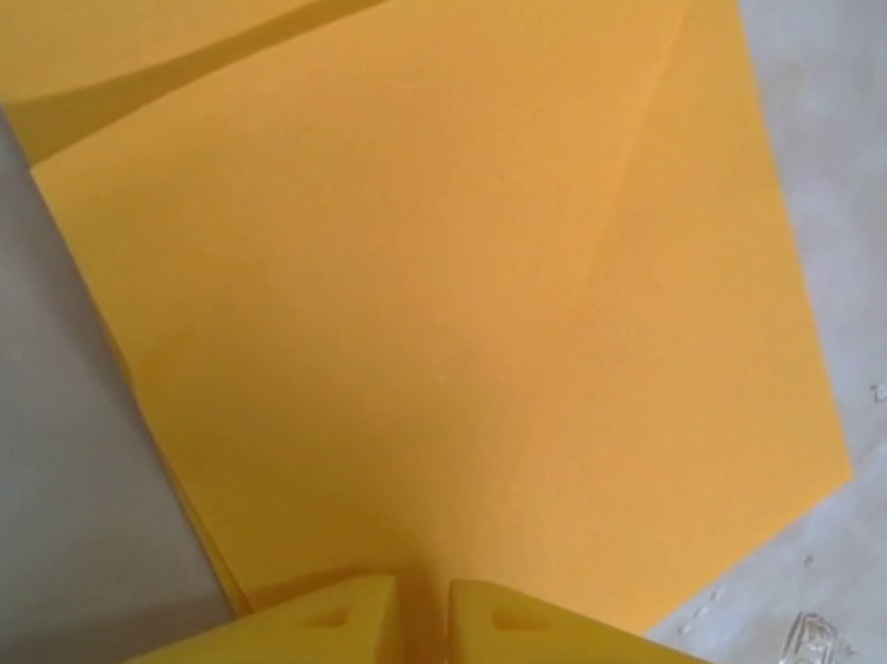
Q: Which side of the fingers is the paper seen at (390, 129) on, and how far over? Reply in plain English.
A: To line the gripper up with the paper, it needs to move 0.4cm left.
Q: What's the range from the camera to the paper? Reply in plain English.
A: From the lens, the paper is about 8.8cm away.
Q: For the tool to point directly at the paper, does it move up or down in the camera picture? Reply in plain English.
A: For the fingers to point right at the paper, the wrist-cam view says move up.
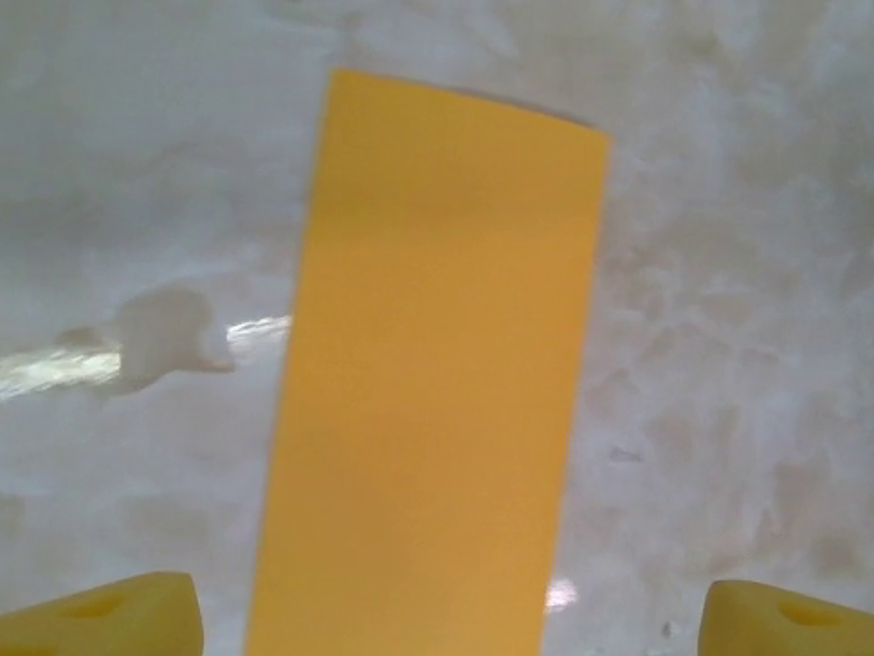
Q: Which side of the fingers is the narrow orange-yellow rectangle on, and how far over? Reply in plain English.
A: To line the gripper up with the narrow orange-yellow rectangle, it needs to move 0.8cm left.
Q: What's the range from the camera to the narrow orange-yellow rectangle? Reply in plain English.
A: From the lens, the narrow orange-yellow rectangle is about 22.6cm away.
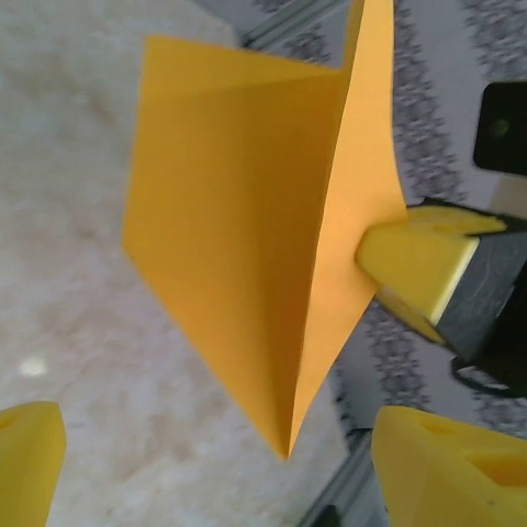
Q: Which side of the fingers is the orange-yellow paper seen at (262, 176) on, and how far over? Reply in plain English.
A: To line the gripper up with the orange-yellow paper, it needs to move 1.7cm right.
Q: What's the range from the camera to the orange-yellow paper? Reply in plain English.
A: From the lens, the orange-yellow paper is about 17.3cm away.
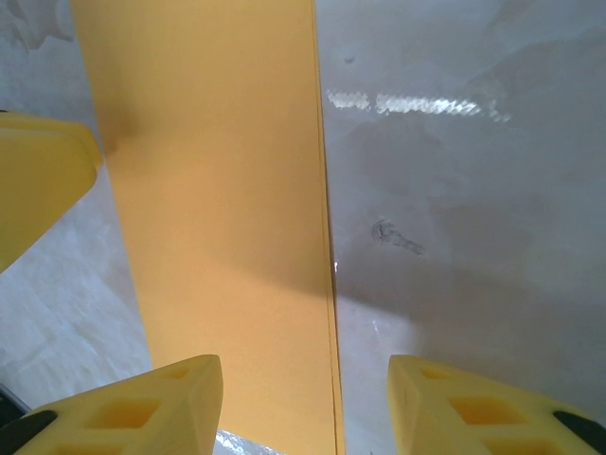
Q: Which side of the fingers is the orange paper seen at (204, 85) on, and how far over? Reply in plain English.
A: To line the gripper up with the orange paper, it needs to move 2.9cm left.
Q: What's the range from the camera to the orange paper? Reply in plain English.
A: From the lens, the orange paper is about 10.9cm away.
